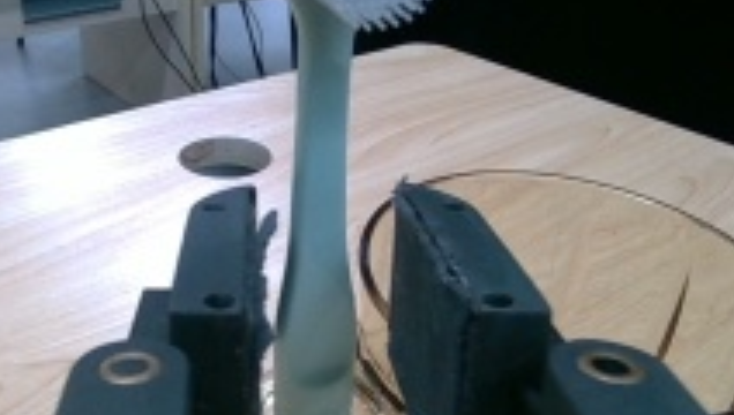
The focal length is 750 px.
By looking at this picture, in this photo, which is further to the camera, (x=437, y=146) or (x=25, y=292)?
(x=437, y=146)

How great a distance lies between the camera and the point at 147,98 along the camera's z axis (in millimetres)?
1779

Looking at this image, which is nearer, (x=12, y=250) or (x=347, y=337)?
(x=347, y=337)

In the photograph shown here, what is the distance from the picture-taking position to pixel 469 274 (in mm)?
83

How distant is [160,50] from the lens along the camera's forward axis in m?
1.544

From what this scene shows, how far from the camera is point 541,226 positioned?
0.182 metres

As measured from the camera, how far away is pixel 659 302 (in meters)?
0.174

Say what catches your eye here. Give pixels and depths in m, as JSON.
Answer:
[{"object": "pale green toothbrush", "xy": [316, 226], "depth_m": 0.093}]

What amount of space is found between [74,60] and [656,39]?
5.256ft

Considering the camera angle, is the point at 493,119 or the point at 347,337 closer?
the point at 347,337

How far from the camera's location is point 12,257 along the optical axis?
0.974 feet

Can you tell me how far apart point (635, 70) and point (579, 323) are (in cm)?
110.2

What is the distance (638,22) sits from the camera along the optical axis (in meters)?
1.189

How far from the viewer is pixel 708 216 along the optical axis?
1.260 feet

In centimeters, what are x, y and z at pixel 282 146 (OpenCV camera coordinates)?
(-4.8, -3.3, 41.4)

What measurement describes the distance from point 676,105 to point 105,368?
1.209 m

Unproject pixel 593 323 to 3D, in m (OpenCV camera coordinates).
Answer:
(0.053, 0.027, 0.188)

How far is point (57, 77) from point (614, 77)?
146.8cm
